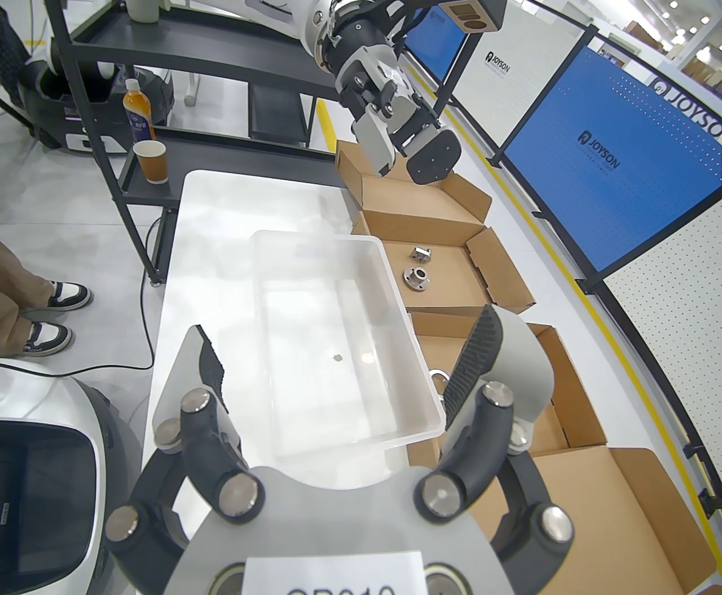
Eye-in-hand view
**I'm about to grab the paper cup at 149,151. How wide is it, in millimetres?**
67mm

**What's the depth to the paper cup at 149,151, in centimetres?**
65.3cm

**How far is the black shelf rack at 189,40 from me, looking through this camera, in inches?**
22.8in

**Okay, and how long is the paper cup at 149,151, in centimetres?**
10.7cm

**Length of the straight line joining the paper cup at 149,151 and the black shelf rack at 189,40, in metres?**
0.279m

